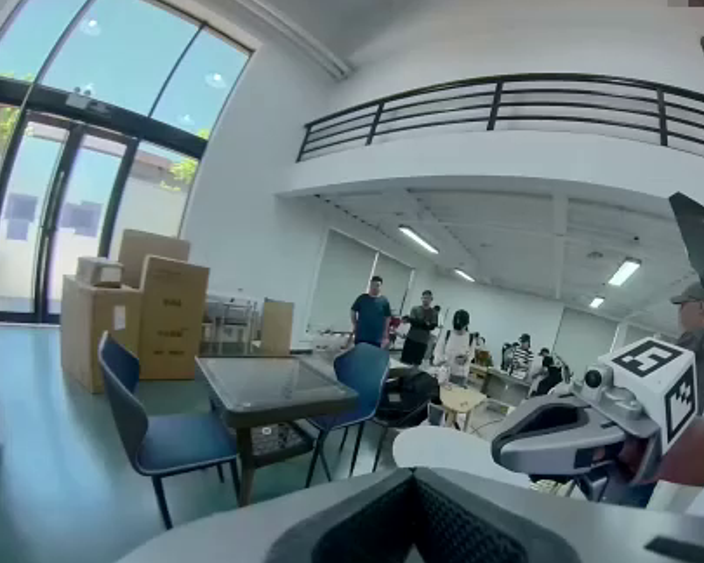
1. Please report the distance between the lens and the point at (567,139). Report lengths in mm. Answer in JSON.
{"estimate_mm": 1726}
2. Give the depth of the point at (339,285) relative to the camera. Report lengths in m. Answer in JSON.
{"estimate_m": 6.102}
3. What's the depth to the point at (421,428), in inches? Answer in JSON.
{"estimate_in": 38.6}
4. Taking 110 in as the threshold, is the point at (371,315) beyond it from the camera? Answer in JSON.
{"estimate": true}
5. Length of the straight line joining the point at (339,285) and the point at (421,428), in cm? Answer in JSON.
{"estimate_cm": 518.0}
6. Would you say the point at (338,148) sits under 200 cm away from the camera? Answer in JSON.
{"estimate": false}
